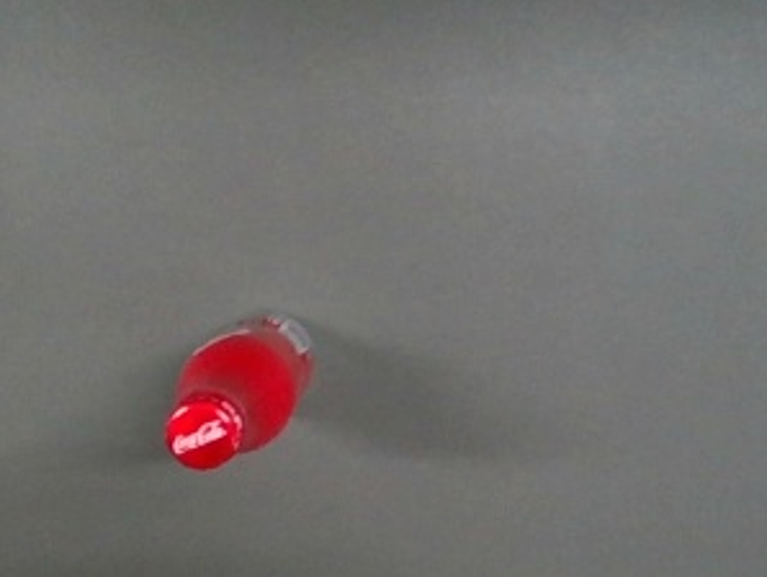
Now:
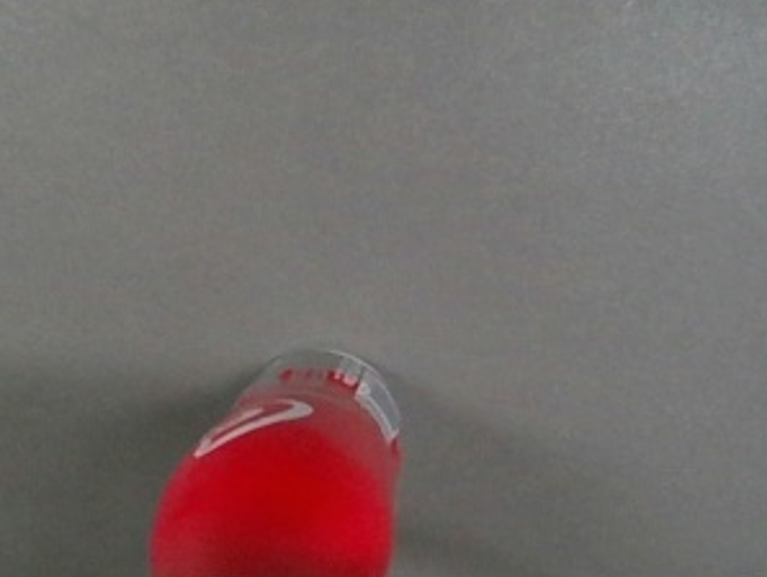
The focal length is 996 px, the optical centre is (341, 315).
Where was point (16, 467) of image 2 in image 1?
[88, 404]
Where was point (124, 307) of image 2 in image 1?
[143, 301]
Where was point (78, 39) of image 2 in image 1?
[100, 147]
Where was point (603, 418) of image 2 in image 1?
[432, 336]
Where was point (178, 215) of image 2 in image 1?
[169, 243]
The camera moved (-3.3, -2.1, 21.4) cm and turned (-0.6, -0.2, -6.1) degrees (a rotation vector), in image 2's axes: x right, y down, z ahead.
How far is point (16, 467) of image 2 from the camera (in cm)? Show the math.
Match in image 1: (88, 404)
Lens distortion: small
With the camera's turn undone = (88, 404) rotated by (0.6, 0.2, 6.1) degrees = (84, 366)
Shift in y = 366 − 467 = -101 px
Pixels from centre = 366 − 315 = 51 px
Depth = (focal length × move down − pixels from centre × move ahead) / shift = (996 × (-2.1) − 51 × 21.4) / (-101) = (-2091.6 − 1091.4) / (-101) = -3183 / (-101) = 31.5 cm
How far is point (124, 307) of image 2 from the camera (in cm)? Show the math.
Match in image 1: (143, 301)
Lens distortion: small
With the camera's turn undone = (143, 301) rotated by (0.6, 0.2, 6.1) degrees = (150, 270)
Shift in y = 270 − 307 = -37 px
Pixels from centre = 270 − 315 = -45 px
Depth = (focal length × move down − pixels from centre × move ahead) / shift = (996 × (-2.1) − (-45) × 21.4) / (-37) = (-2091.6 − (-963)) / (-37) = -1128.6 / (-37) = 30.5 cm
